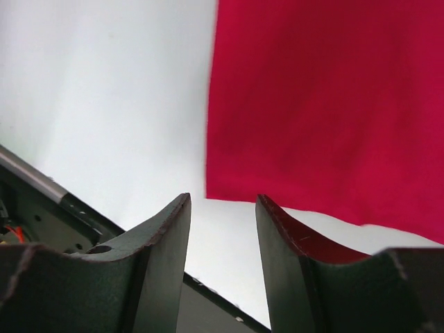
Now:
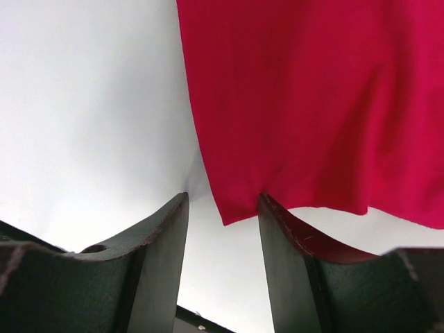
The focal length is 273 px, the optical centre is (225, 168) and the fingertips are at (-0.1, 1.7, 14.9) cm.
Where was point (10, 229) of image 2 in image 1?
[95, 214]
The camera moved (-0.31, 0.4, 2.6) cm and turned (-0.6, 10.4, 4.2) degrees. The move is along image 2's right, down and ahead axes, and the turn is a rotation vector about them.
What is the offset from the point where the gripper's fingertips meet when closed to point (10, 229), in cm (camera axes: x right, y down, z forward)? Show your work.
Match in image 1: (95, 214)
Lens distortion: small, but the shift is too small to rely on once the turn is undone
Depth by eye ≈ 16.7 cm
Right of the camera ≈ -13.4 cm
Down from the camera ≈ 3.8 cm
Offset = (right, down, depth) - fingertips = (-13.4, 3.8, 16.7) - (-0.1, 1.7, 14.9) = (-13.3, 2.1, 1.8) cm
If I closed now, would that point be between the fingertips? no
